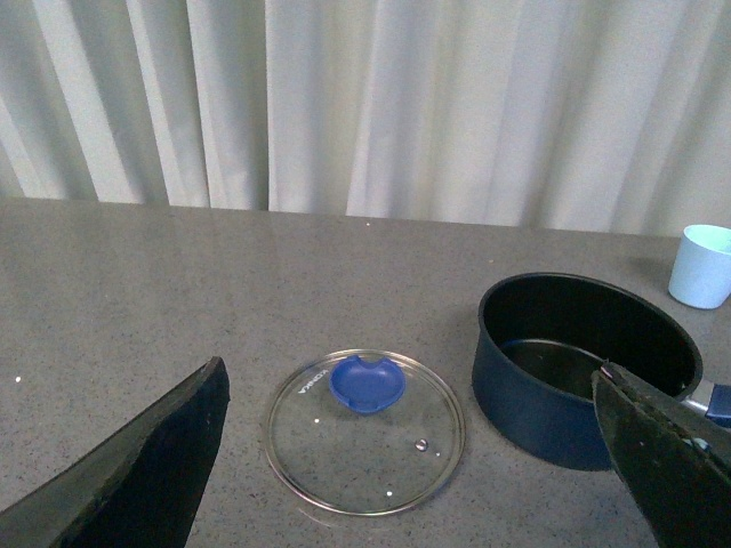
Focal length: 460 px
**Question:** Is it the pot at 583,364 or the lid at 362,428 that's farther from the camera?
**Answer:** Farther: the pot

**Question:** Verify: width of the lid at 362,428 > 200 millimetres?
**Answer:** no

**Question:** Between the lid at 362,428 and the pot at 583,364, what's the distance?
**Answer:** Looks like 23.5 centimetres.

